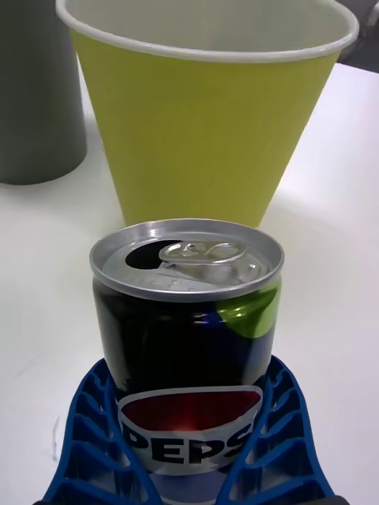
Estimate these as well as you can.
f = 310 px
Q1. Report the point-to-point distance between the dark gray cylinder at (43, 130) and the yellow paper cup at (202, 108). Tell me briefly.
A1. It's about 28.1 centimeters.

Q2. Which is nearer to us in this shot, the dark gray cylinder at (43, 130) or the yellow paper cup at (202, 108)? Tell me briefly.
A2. That would be the yellow paper cup.

